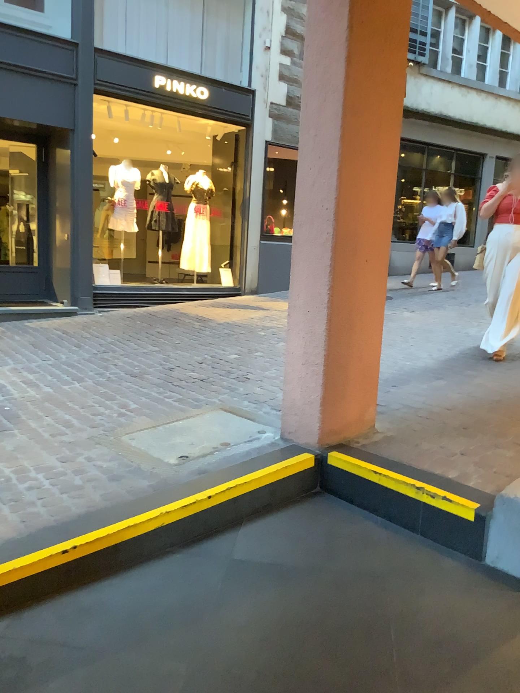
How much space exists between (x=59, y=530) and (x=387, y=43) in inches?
103

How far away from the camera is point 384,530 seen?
2.53 m

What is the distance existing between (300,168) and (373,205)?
423 mm

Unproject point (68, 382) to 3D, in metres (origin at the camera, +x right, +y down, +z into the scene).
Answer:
(-1.39, 0.31, 4.18)

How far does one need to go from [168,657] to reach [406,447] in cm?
168

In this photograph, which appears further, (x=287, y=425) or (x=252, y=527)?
(x=287, y=425)

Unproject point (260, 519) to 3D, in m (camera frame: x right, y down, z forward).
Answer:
(0.00, 0.81, 2.57)

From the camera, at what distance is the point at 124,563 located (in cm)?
213

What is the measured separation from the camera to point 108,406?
3.63m

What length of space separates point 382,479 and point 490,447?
0.65 m

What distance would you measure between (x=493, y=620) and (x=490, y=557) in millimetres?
330

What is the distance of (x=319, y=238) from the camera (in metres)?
2.88

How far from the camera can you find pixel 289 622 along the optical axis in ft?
6.07

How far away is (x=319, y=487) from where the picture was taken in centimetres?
288

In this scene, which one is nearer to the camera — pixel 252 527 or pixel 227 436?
pixel 252 527

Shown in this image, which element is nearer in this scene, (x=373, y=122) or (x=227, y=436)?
(x=373, y=122)

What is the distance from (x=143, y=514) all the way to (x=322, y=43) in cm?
228

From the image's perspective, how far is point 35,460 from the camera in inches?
109

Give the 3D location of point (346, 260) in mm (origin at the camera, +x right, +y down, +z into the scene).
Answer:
(438, -395, 2869)

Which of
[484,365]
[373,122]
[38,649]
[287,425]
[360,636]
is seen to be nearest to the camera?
[38,649]

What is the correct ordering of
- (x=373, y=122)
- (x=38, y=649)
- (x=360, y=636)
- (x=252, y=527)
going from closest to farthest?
(x=38, y=649) → (x=360, y=636) → (x=252, y=527) → (x=373, y=122)

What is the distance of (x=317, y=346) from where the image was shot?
2936mm

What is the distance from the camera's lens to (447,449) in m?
2.89
